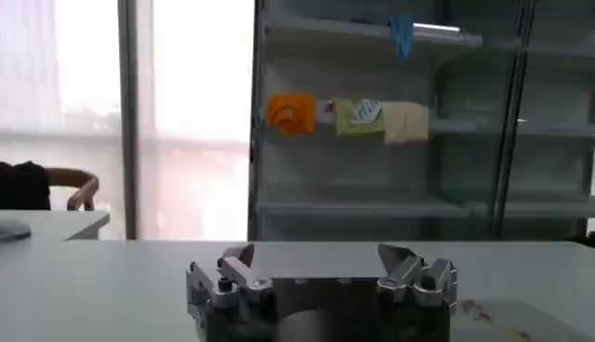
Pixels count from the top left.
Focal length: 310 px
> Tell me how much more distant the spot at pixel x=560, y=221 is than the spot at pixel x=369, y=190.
24 cm
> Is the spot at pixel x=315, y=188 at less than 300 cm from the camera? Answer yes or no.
yes
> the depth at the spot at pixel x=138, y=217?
176 cm
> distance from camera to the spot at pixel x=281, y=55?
149 cm
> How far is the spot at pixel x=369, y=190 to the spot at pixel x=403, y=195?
16 cm
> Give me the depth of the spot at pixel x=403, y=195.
146 cm
